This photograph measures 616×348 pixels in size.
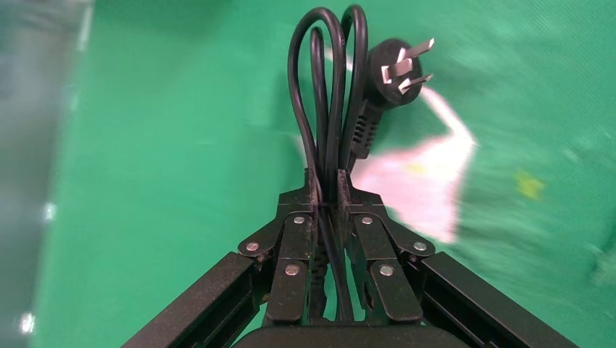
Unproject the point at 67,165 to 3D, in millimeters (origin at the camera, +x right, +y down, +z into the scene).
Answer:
(-263, -13, 342)

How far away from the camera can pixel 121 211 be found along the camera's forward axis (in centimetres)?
31.4

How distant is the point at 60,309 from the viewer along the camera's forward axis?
350mm

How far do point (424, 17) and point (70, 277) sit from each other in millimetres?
427

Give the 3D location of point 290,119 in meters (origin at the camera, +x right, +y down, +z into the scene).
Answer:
(-0.014, -0.047, 0.252)

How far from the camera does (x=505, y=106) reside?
200 millimetres

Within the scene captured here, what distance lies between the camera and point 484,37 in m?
0.202

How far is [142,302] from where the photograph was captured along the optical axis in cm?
30.7

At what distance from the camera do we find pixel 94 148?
1.074ft

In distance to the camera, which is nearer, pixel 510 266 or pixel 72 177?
pixel 510 266

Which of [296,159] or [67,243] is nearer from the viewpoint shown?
[296,159]

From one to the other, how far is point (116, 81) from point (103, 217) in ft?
0.457

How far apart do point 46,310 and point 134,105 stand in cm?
26.4

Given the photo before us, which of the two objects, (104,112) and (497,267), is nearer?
(497,267)

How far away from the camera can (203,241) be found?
0.919ft

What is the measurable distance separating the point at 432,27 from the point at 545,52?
0.228 feet

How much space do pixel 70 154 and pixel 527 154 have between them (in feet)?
1.383

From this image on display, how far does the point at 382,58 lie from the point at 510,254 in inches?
5.83

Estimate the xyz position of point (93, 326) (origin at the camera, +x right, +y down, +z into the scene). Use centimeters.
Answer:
(-22.9, 15.8, 33.2)

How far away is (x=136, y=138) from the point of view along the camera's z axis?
30.6 centimetres

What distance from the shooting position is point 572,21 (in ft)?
0.602
